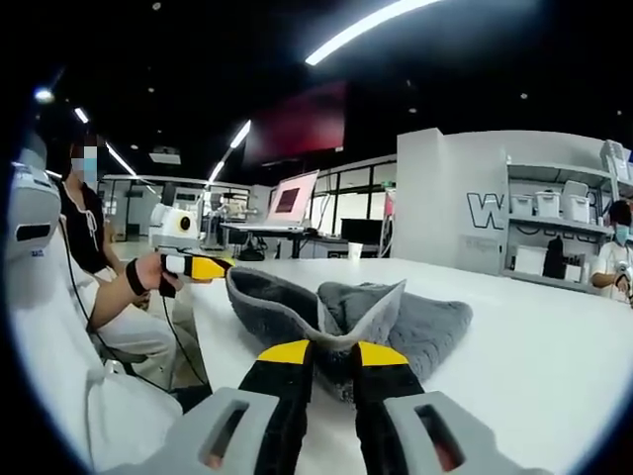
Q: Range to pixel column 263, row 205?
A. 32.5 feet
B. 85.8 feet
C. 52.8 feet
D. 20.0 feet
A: D
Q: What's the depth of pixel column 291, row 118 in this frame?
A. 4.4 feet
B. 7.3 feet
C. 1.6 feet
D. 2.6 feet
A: D
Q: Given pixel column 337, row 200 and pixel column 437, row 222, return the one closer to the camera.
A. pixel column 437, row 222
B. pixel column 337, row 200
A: A
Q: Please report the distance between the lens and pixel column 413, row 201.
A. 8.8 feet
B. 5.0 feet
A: A
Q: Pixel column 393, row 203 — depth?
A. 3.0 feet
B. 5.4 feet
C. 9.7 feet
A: C
